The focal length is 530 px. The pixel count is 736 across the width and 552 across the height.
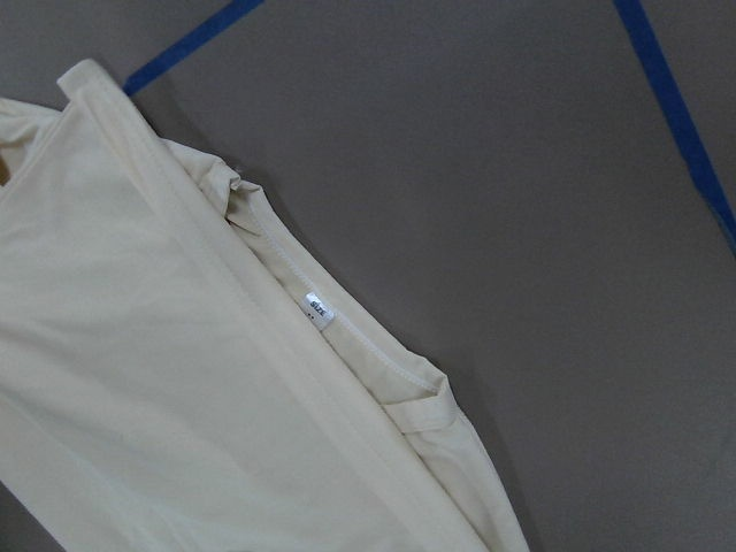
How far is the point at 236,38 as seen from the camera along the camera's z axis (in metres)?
0.29

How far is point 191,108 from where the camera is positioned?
1.005 feet

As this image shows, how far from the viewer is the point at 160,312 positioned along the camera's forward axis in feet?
1.10

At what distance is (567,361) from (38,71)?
35.8 centimetres

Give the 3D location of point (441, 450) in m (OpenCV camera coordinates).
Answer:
(0.041, 0.101, 0.305)

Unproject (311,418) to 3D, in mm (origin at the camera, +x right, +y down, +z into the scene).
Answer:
(-35, 87, 320)

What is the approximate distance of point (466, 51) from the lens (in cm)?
26.5

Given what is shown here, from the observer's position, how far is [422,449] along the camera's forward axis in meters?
0.31

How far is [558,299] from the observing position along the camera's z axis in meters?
0.28

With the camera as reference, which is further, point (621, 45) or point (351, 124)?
point (351, 124)

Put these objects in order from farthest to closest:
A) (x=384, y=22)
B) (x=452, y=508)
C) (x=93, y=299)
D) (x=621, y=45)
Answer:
(x=93, y=299) > (x=452, y=508) > (x=384, y=22) > (x=621, y=45)

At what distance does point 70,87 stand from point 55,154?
4.3 cm

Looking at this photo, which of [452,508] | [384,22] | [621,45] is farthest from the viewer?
[452,508]

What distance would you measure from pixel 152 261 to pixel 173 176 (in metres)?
0.06

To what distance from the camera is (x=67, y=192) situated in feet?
1.10

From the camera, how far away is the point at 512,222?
27.4 centimetres

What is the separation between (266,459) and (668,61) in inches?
12.06

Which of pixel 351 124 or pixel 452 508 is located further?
pixel 452 508

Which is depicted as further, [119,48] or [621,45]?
[119,48]

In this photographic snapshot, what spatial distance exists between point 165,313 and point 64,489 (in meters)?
0.17

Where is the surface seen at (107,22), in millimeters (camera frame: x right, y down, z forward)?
(-154, -148, 311)

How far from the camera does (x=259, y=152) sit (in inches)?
11.84

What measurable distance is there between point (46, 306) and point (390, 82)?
10.68 inches
